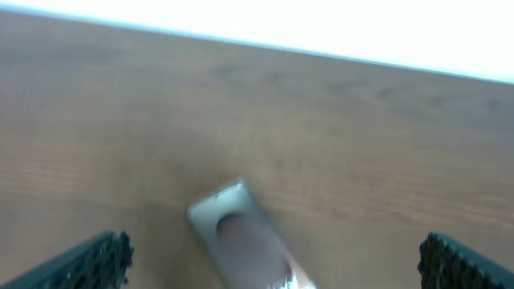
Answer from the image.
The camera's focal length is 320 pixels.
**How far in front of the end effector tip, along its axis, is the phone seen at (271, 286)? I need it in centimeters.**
About 15.1 centimeters

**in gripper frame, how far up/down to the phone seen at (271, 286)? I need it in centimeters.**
Down: 20.2 centimeters

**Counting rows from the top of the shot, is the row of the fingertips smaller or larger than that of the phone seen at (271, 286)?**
Smaller

